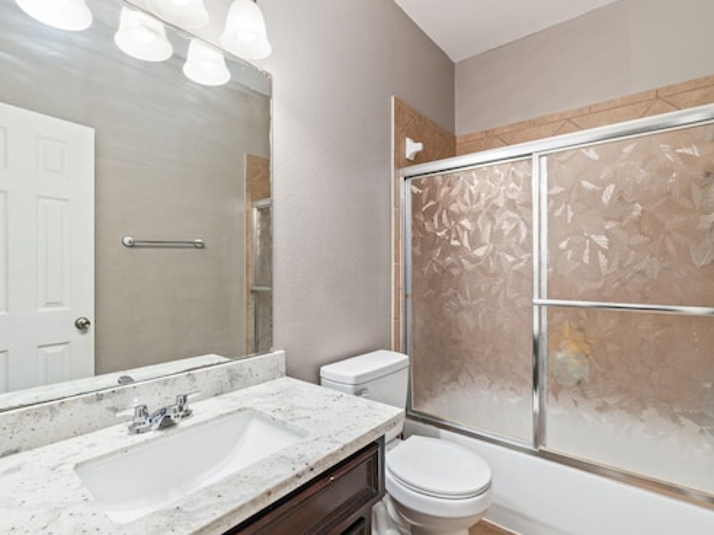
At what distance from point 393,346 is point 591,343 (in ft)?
3.11

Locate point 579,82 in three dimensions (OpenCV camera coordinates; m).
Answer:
(1.31, -1.08, 2.11)

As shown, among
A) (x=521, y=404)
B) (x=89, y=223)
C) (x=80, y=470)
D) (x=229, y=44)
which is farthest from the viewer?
(x=521, y=404)

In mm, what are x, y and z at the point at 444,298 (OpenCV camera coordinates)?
(477, 170, 1963)

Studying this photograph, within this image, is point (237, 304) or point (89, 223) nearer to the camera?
point (89, 223)

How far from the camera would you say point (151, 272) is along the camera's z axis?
1.09 meters

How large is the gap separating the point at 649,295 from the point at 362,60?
162 centimetres

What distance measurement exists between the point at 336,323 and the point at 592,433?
1.19m

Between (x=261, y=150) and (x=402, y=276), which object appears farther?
(x=402, y=276)

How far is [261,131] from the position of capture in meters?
1.35

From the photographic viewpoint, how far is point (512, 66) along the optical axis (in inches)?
92.5

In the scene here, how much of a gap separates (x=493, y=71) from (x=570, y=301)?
1.70 m

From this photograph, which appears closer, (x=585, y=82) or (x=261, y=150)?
(x=261, y=150)

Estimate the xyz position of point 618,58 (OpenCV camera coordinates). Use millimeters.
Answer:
(1449, -1149, 1983)

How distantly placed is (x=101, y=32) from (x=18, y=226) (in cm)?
54

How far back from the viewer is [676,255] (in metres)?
1.32

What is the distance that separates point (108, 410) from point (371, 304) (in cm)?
117

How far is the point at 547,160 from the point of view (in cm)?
160

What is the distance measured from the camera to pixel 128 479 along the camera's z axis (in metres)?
0.83

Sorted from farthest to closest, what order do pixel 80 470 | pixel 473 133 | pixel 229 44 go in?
pixel 473 133 > pixel 229 44 > pixel 80 470

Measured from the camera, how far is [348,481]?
2.79 feet

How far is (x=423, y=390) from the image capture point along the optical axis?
2053 mm

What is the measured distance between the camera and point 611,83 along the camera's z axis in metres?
2.01
